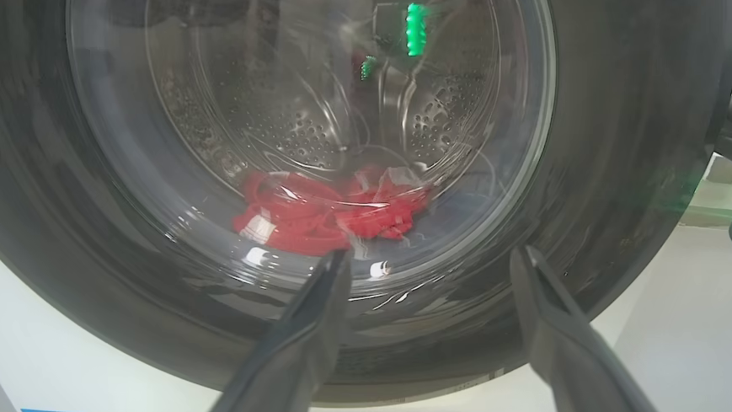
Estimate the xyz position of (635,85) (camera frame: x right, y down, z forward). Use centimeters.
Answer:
(15.4, -7.0, 21.5)

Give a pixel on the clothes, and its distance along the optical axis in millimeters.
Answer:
(322, 209), 365 millimeters

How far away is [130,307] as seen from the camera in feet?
1.019

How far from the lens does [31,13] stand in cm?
24.9

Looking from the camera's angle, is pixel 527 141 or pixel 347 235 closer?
pixel 527 141

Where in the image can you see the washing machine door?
(633, 152)

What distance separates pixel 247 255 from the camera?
0.345 meters

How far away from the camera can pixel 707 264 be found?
0.962m

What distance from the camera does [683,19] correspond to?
189 millimetres

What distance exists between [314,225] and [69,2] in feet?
0.691

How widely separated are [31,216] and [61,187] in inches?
0.95

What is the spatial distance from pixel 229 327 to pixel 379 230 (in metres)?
0.137

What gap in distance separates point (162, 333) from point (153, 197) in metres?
0.098

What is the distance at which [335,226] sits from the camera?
1.188ft

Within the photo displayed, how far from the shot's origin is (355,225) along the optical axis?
36.1cm

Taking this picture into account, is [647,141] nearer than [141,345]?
Yes

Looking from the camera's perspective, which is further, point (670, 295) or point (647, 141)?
point (670, 295)

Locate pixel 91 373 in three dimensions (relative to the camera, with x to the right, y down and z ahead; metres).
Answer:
(-0.236, 0.146, 0.381)

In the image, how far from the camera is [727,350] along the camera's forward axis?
0.696m
